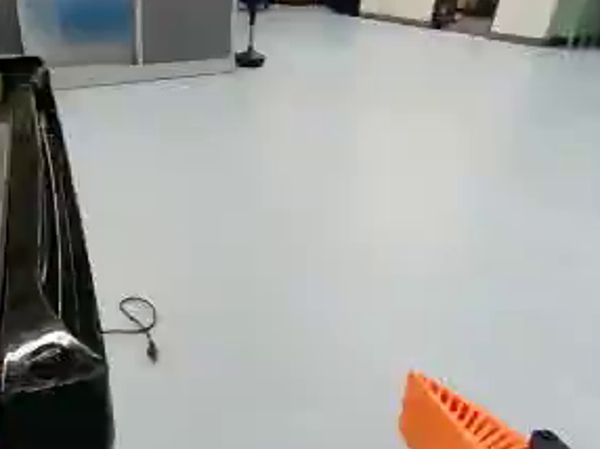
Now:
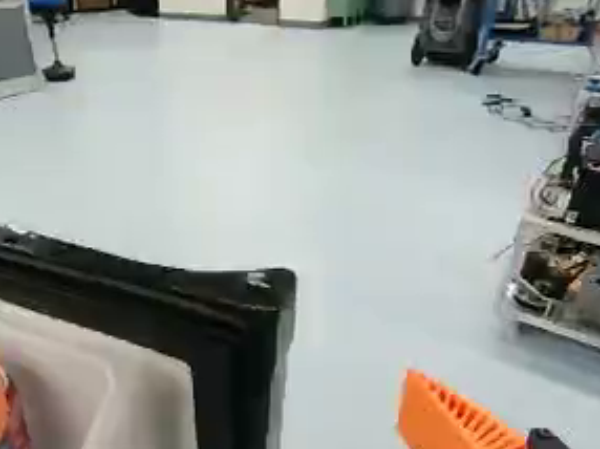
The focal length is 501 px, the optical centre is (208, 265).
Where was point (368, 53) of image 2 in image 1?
[593, 82]
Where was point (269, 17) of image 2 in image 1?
[479, 28]
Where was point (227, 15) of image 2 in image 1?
[432, 22]
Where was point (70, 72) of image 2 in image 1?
[260, 60]
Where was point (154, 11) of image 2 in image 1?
[354, 10]
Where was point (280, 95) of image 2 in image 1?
[473, 112]
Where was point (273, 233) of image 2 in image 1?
[434, 251]
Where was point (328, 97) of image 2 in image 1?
[529, 122]
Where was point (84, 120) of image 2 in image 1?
[265, 107]
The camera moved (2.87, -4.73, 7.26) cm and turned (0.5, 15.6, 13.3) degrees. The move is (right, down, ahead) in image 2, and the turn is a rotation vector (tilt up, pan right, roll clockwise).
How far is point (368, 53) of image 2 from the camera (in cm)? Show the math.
Same point in image 1: (593, 82)
Lens distortion: small
Without the rotation = (593, 82) rotated by (-0.5, -15.6, -13.3) degrees = (368, 54)
Parallax in y = 54 - 53 = 1 px, too small to triangulate
Depth by eye ≈ 515.2 cm
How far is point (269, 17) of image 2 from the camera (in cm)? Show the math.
Same point in image 1: (479, 28)
Lens distortion: small
Without the rotation = (479, 28) rotated by (-0.5, -15.6, -13.3) degrees = (269, 17)
Parallax in x = 269 - 269 = 0 px, too small to triangulate
Depth by eye ≈ 748.6 cm
